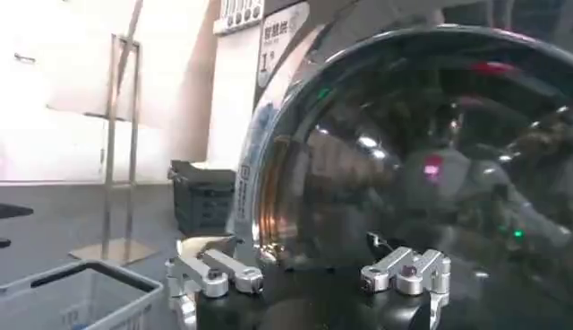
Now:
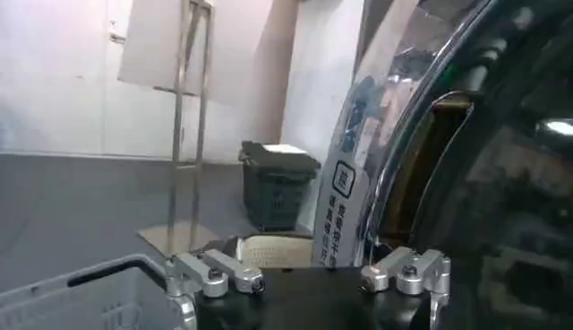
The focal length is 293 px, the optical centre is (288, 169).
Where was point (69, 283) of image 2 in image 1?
[32, 285]
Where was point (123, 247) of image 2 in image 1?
[56, 267]
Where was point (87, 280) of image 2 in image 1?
[48, 281]
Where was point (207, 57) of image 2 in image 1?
[137, 87]
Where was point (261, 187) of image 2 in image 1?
[192, 200]
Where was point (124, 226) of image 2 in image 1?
[53, 249]
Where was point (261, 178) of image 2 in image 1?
[191, 191]
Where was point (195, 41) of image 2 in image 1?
[125, 73]
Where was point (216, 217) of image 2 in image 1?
[148, 233]
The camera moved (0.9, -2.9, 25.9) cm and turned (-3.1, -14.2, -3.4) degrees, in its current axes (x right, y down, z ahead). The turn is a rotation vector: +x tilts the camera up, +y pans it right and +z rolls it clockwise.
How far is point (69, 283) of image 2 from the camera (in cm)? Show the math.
In image 1: (32, 285)
Lens distortion: small
With the camera's turn undone = (32, 285) rotated by (3.1, 14.2, 3.4) degrees = (137, 240)
Shift in x = 137 - 69 = 68 px
Pixels from centre = 137 - 288 = -151 px
Depth = (focal length × move right - pixels from centre × move ahead) / shift = (293 × 0.9 - (-151) × 25.9) / 68 = (263.7 - (-3910.9)) / 68 = 4174.6 / 68 = 61.4 cm
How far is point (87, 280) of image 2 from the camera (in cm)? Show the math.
In image 1: (48, 281)
Lens distortion: small
With the camera's turn undone = (48, 281) rotated by (3.1, 14.2, 3.4) degrees = (149, 238)
Shift in x = 149 - 87 = 62 px
Pixels from centre = 149 - 288 = -139 px
Depth = (focal length × move right - pixels from centre × move ahead) / shift = (293 × 0.9 - (-139) × 25.9) / 62 = (263.7 - (-3600.1)) / 62 = 3863.8 / 62 = 62.3 cm
